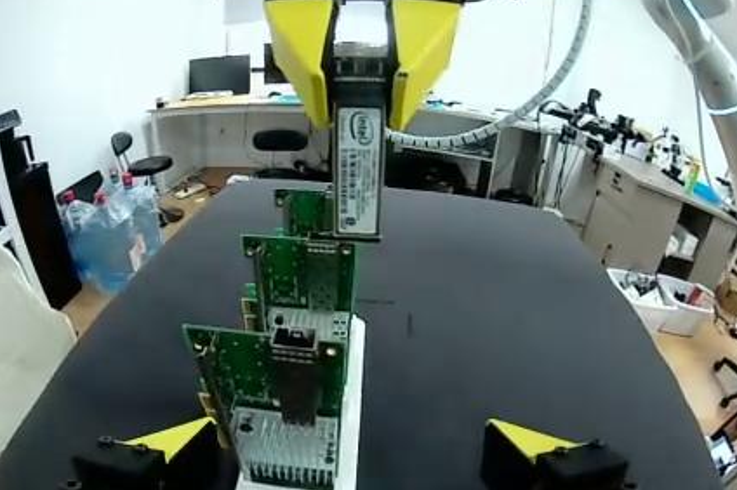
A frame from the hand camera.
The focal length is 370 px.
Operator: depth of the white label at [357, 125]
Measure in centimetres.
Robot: About 10.9 centimetres from the camera.
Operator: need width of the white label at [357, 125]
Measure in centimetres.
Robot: It measures about 1.4 centimetres.
